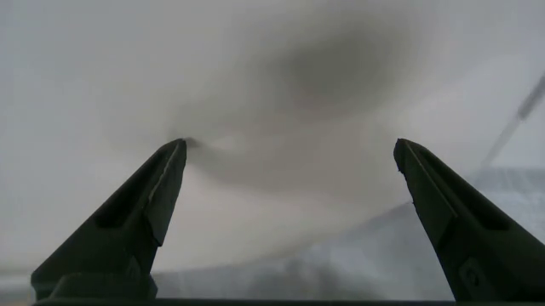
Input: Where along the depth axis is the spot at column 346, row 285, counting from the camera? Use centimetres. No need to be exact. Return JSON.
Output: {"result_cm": 59}
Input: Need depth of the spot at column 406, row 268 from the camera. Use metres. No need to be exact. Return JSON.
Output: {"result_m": 0.54}
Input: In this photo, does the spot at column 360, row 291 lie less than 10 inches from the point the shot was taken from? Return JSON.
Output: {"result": false}
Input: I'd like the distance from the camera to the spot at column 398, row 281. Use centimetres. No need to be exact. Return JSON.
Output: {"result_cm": 54}
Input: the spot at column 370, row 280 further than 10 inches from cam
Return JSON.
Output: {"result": true}
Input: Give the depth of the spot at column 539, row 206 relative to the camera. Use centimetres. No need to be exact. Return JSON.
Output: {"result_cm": 48}
